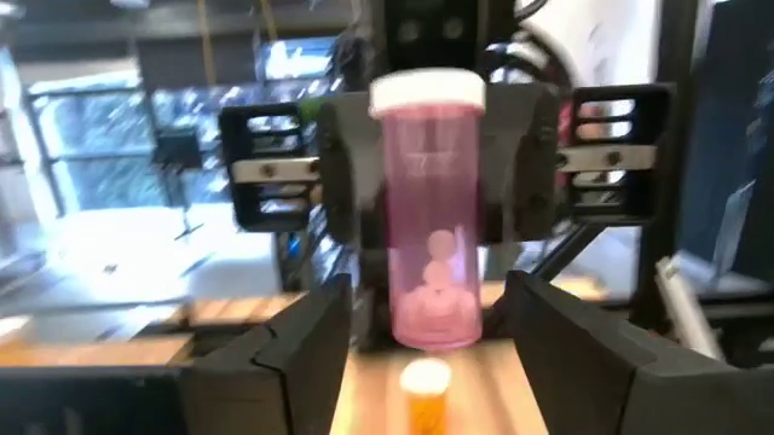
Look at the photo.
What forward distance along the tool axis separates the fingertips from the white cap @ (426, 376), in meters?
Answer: 0.213 m
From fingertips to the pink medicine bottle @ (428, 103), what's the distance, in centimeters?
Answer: 5.1 cm
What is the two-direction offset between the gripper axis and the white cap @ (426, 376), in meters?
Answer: right 0.024 m, down 0.220 m
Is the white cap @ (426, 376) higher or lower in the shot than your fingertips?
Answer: lower
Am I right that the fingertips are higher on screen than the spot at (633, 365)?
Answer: yes
